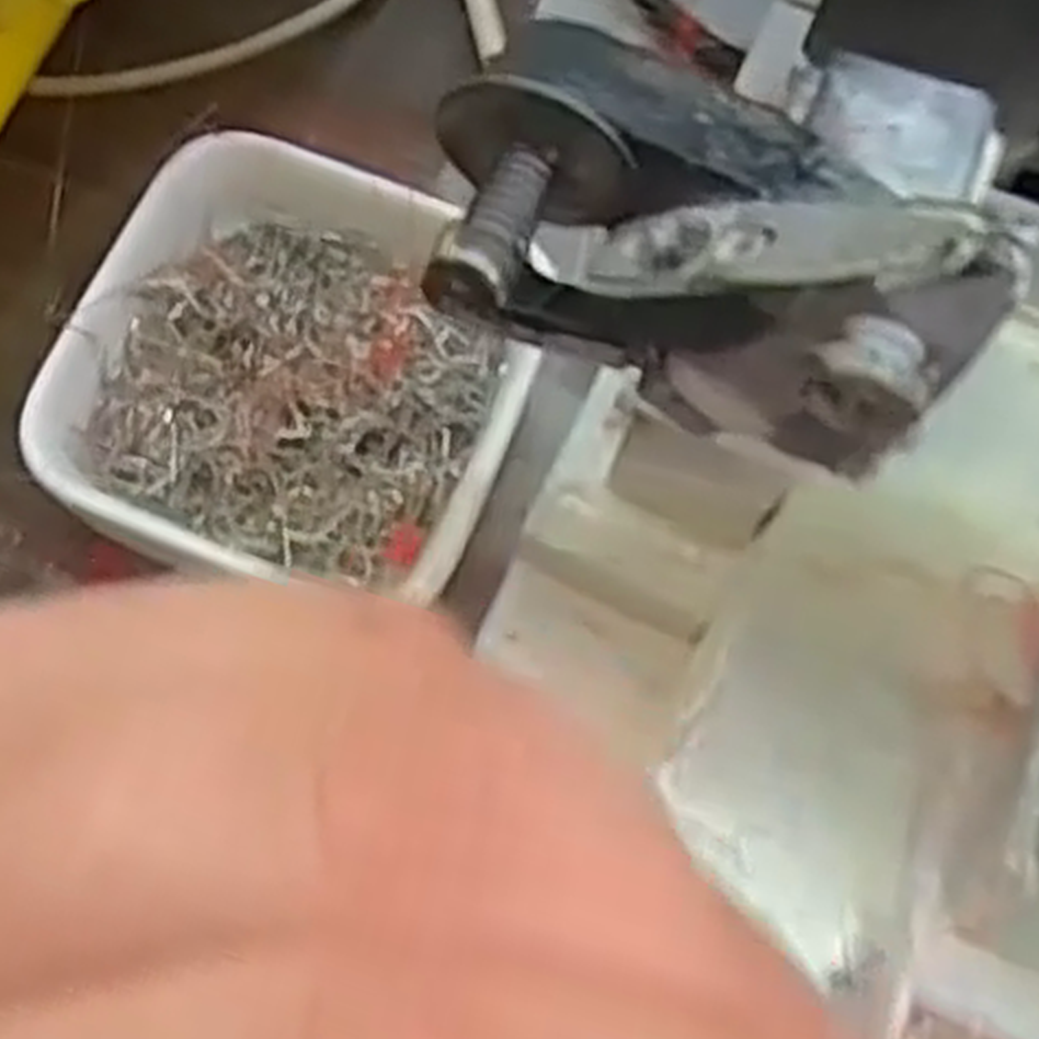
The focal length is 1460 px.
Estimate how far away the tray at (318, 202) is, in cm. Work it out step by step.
Endpoints: (84, 289), (501, 469)
Actual span: about 8.5 cm
Span in the image = sqrt((501 - 84)^2 + (469 - 289)^2) = 454 px
Depth = focal length * actual span / span in the image = 1460 * 8.5 / 454 = 27.3 cm
